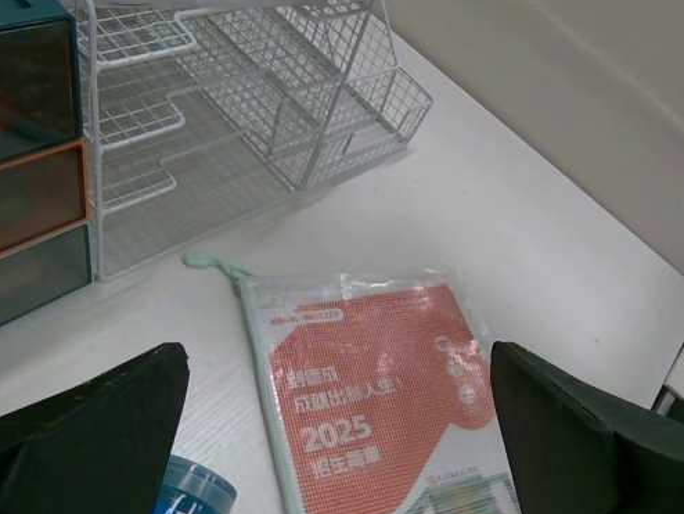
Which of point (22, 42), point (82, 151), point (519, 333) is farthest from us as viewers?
point (519, 333)

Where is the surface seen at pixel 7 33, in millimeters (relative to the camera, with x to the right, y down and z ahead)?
(-148, -98, 249)

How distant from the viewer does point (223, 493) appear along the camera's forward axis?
0.327 m

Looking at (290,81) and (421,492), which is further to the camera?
(290,81)

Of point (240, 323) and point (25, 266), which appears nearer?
point (25, 266)

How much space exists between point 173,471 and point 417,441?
0.207 m

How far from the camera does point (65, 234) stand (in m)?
0.370

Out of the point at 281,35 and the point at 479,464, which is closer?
the point at 479,464

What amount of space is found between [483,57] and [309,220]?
1.295ft

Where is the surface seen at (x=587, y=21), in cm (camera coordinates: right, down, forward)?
(29.7, -28.3, 66.1)

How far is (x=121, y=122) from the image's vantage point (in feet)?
1.823

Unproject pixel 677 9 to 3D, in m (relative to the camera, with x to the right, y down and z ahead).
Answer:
(0.367, -0.270, 0.596)

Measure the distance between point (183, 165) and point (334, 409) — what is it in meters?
0.285

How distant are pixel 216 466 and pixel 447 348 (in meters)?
0.239

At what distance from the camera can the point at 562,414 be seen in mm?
92

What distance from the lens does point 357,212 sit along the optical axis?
586 mm

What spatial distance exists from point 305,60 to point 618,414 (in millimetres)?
695

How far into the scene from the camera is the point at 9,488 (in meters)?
0.073

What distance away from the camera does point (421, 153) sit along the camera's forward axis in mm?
685

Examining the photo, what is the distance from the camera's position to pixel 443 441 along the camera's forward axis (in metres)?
0.449

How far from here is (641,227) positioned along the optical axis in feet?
2.347

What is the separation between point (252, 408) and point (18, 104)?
0.844 feet

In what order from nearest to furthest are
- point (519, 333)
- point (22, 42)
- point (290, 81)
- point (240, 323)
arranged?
point (22, 42)
point (240, 323)
point (519, 333)
point (290, 81)
